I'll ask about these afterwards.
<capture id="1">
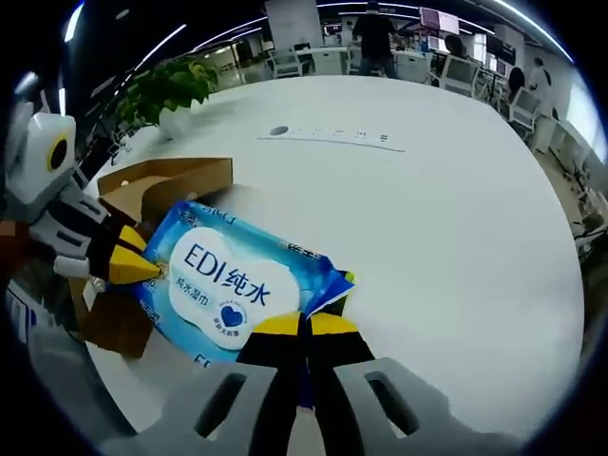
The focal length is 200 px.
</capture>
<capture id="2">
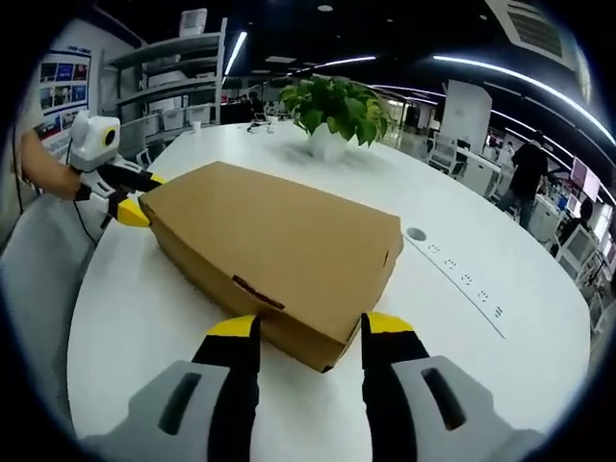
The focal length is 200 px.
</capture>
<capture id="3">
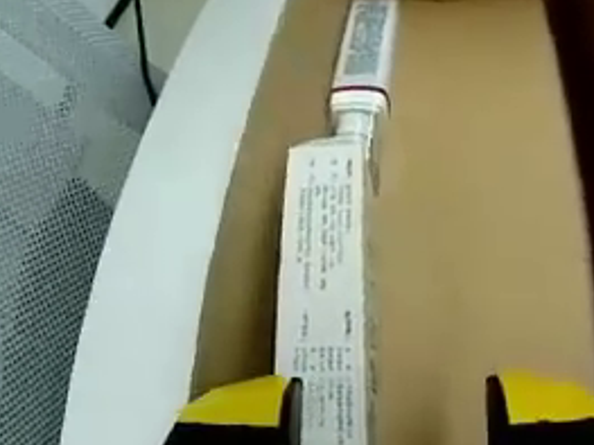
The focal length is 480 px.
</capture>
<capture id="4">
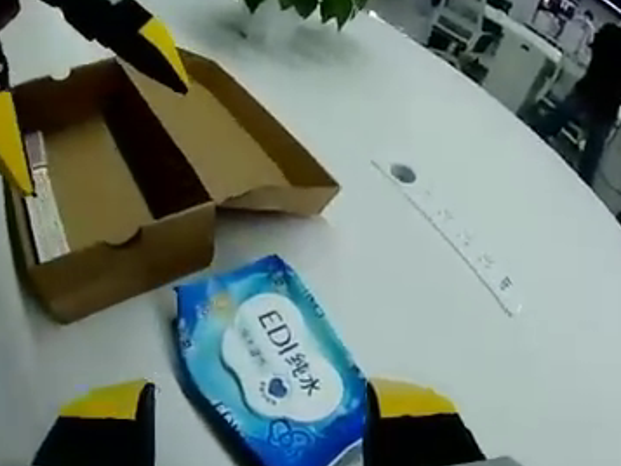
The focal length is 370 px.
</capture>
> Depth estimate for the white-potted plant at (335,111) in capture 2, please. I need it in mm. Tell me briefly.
Estimated at 527 mm.
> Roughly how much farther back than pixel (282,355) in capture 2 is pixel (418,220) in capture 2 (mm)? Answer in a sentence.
It's 220 mm farther away.
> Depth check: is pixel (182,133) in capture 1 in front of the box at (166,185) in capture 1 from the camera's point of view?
No
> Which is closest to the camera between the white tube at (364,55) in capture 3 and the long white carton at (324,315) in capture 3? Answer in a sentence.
Pretty sure it's the long white carton.
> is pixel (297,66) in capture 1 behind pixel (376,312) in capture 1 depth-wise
Yes
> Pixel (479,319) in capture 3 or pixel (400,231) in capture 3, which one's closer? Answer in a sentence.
That would be pixel (479,319) in capture 3.
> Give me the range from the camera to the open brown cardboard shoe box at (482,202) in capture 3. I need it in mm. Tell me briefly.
206 mm or so.
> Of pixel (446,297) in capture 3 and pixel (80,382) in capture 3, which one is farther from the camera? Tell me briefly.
Pixel (80,382) in capture 3.
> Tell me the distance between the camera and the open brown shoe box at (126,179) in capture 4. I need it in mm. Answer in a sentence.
It's roughly 376 mm from the lens.
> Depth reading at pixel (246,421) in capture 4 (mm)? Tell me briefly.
Maybe 231 mm.
